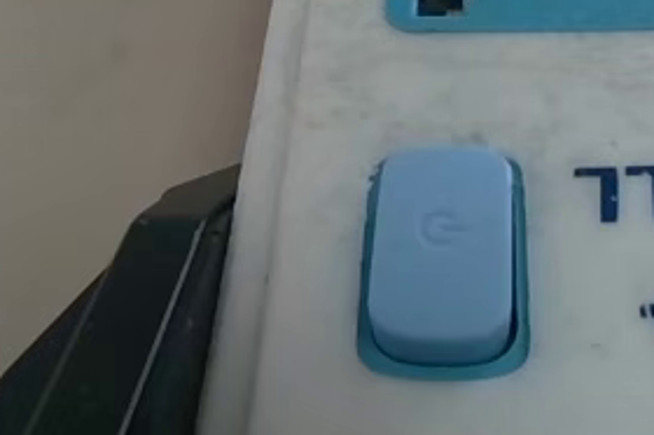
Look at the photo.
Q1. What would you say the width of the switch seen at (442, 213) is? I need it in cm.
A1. The switch seen at (442, 213) has a width of 1.1cm.

